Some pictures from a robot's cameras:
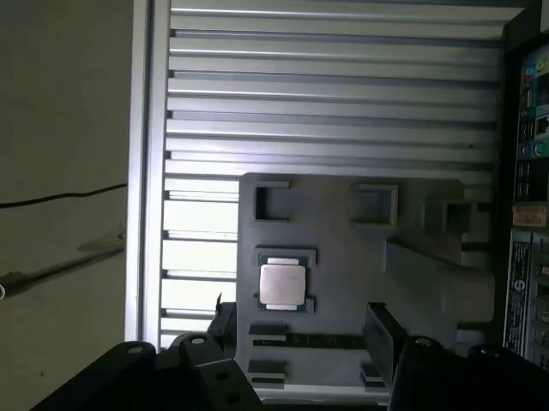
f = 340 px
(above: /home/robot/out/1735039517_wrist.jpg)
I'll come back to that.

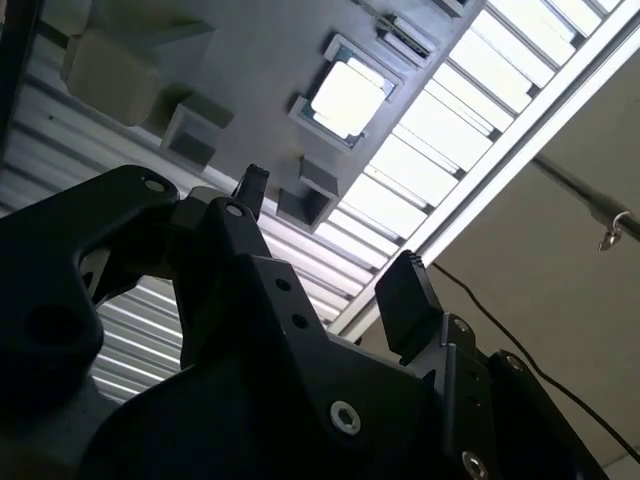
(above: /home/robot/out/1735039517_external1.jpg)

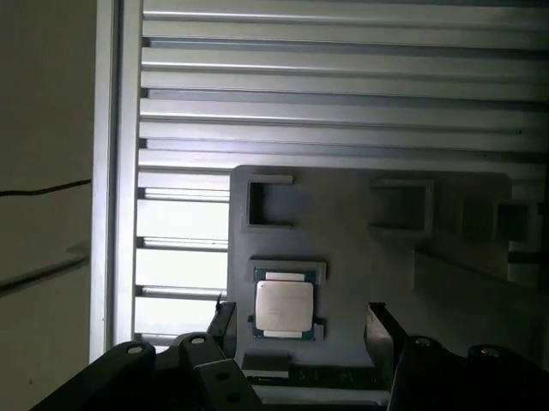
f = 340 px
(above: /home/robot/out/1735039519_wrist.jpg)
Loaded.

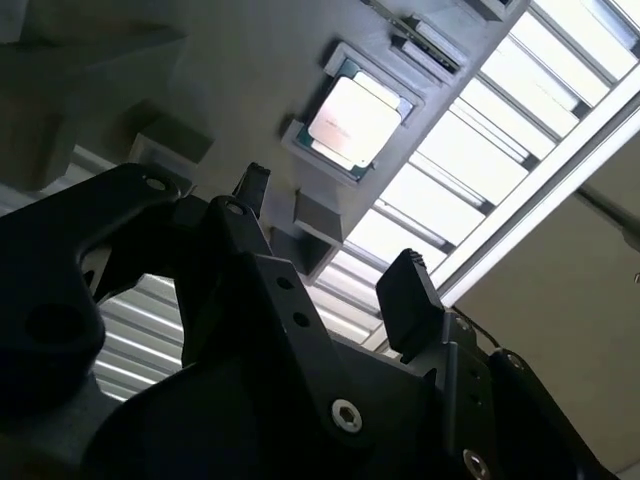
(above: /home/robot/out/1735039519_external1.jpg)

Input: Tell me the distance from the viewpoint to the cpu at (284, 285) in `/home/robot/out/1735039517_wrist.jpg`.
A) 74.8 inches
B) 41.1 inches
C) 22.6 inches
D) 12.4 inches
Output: D)
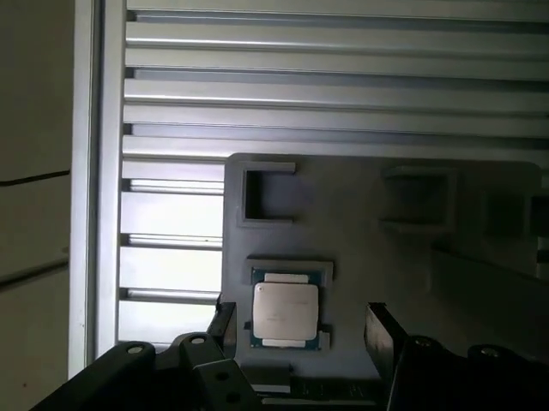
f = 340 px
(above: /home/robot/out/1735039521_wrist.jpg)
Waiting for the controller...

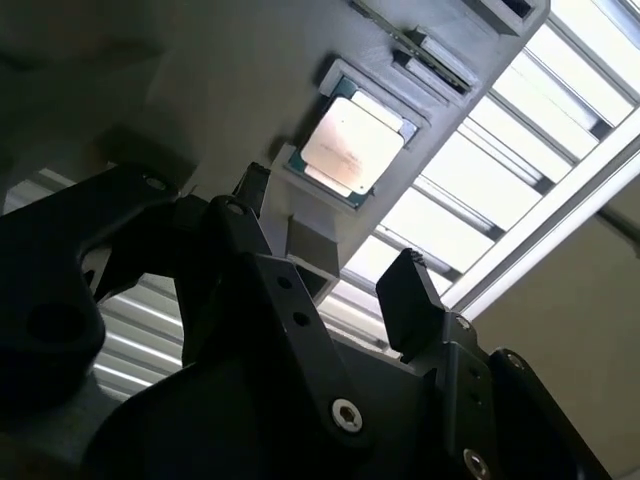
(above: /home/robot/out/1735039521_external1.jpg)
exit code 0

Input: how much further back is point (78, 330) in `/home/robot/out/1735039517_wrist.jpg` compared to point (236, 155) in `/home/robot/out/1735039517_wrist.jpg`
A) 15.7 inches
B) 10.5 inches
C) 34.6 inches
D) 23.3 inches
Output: C)
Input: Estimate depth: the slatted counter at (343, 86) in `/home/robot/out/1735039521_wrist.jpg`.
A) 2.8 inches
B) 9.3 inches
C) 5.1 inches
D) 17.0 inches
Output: B)
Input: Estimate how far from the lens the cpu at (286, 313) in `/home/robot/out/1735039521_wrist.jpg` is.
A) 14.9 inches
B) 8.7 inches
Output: B)
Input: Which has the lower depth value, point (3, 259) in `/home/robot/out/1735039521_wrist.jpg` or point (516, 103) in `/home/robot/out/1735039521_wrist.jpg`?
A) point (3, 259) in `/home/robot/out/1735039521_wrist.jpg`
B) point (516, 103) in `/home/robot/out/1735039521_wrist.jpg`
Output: B)
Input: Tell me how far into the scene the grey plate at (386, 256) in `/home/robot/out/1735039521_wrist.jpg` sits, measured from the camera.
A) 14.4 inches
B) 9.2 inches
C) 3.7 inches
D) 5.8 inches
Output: B)
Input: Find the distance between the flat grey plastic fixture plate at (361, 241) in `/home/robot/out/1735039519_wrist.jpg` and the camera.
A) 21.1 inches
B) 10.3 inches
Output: B)
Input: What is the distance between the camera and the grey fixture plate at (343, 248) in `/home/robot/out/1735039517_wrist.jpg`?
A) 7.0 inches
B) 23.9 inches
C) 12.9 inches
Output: C)
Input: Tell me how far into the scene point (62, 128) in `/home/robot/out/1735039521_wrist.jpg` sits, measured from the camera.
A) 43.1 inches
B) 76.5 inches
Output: A)
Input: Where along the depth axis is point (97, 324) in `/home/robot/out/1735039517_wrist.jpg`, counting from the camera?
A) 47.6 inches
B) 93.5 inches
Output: A)
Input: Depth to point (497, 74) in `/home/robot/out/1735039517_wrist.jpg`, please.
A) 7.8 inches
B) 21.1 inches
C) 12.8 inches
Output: C)
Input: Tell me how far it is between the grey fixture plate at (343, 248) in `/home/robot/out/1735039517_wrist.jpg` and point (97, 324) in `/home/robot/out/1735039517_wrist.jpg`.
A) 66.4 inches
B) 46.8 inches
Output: B)
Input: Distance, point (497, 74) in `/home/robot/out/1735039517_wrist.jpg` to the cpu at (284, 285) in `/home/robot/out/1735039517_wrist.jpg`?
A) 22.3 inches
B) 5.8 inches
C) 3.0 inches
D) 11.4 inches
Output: D)
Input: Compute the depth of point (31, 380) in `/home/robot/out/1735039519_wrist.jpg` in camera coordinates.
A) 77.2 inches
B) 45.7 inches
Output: B)
